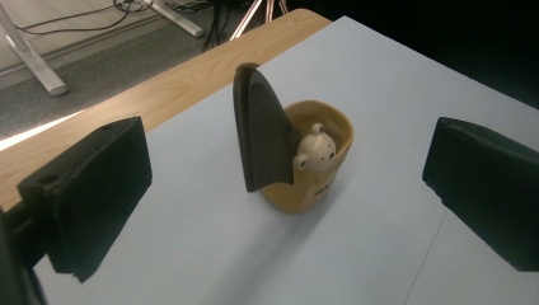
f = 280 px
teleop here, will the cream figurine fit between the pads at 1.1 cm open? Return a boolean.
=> False
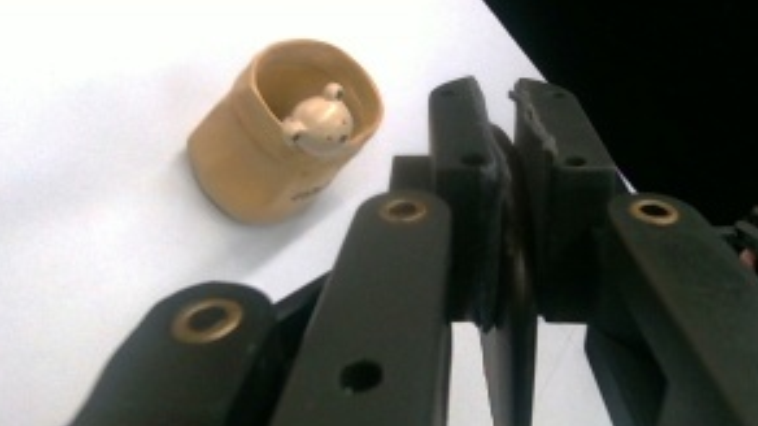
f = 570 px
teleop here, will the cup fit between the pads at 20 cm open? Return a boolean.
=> True
